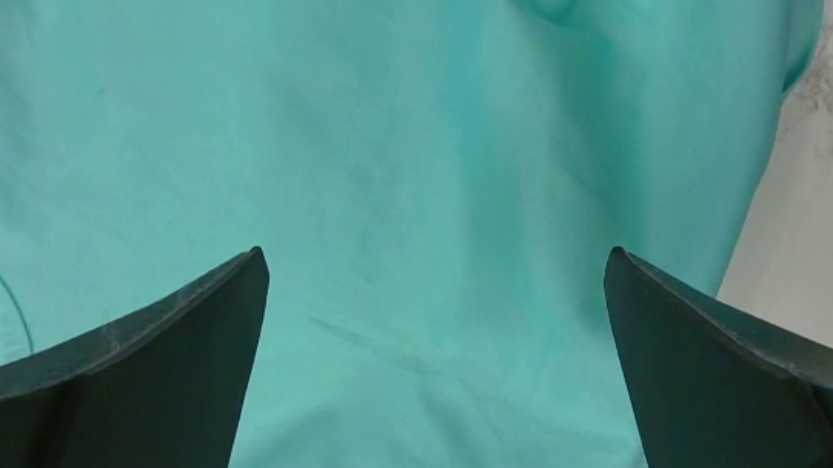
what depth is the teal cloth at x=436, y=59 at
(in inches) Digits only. 10.8
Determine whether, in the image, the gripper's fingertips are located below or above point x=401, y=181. below
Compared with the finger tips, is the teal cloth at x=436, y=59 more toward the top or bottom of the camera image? top
